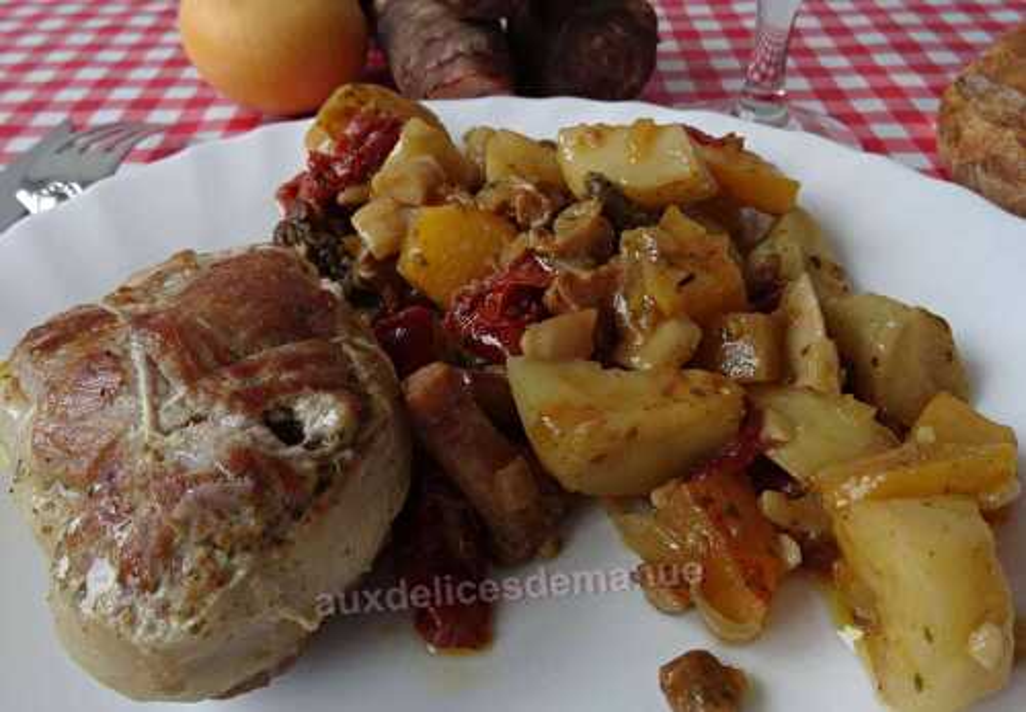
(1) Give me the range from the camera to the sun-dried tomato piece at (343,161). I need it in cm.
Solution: Around 35.0 centimetres.
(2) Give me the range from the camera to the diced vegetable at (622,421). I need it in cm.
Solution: Around 28.9 centimetres.
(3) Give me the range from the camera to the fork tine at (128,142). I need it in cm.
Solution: Around 41.9 centimetres.
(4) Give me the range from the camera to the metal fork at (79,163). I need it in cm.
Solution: Around 40.4 centimetres.
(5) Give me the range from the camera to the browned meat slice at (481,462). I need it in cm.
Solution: Around 29.2 centimetres.
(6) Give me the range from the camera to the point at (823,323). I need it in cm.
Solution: Around 31.2 centimetres.
